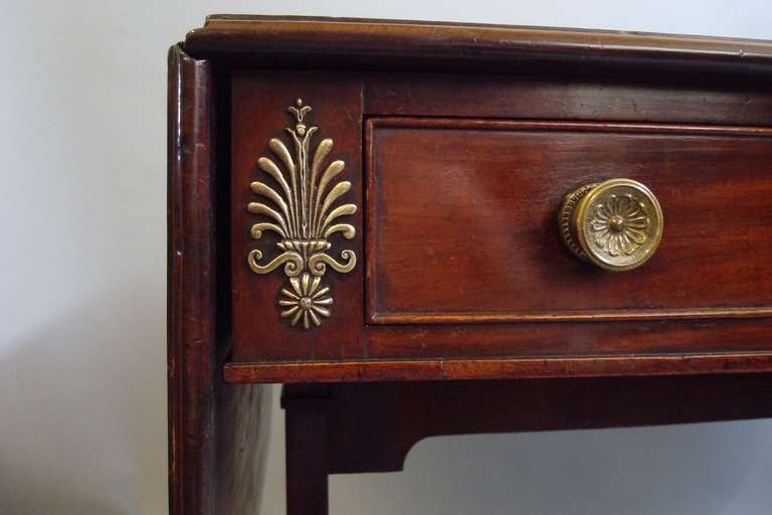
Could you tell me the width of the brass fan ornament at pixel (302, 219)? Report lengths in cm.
roughly 4.1 cm

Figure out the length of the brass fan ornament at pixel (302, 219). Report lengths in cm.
roughly 9.0 cm

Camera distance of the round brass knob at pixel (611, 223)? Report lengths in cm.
roughly 28.2 cm

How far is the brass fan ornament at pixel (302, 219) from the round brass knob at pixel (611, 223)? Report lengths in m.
roughly 0.123 m

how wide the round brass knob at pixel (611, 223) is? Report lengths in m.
roughly 0.036 m

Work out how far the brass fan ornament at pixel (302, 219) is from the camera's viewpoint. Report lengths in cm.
roughly 27.7 cm

